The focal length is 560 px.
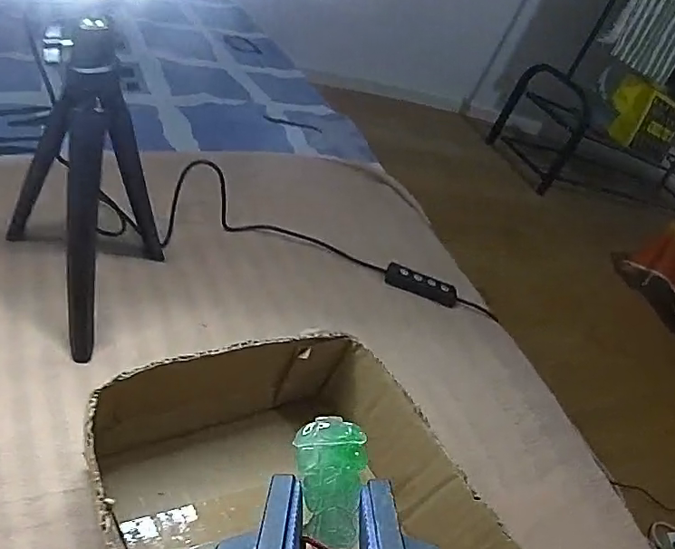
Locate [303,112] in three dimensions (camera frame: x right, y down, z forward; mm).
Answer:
(-47, -229, 765)

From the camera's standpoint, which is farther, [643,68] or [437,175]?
[643,68]

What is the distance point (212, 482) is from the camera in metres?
0.286

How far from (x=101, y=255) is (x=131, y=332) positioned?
0.266 feet

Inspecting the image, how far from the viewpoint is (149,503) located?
0.261 meters

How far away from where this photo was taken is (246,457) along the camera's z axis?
12.09 inches

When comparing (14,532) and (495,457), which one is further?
(495,457)

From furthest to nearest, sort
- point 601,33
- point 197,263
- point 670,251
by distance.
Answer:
1. point 601,33
2. point 670,251
3. point 197,263

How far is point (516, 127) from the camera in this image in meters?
2.304

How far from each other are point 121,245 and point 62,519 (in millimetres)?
231

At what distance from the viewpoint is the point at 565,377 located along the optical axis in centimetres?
109.9

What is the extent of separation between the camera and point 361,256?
1.704 feet

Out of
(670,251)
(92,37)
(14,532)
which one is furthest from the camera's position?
(670,251)

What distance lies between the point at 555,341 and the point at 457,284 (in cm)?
74.5

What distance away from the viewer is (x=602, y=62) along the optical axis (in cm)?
215.4

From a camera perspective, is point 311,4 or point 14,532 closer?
point 14,532

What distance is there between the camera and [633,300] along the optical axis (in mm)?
1521

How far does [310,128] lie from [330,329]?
384 mm

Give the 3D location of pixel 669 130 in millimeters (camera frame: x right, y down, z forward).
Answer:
(1374, -649, 1991)

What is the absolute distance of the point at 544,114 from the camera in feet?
7.607

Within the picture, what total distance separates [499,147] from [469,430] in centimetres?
182.7

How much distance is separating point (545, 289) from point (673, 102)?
125.8cm

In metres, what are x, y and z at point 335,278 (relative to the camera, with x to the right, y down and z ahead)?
(-0.002, 0.003, 0.481)
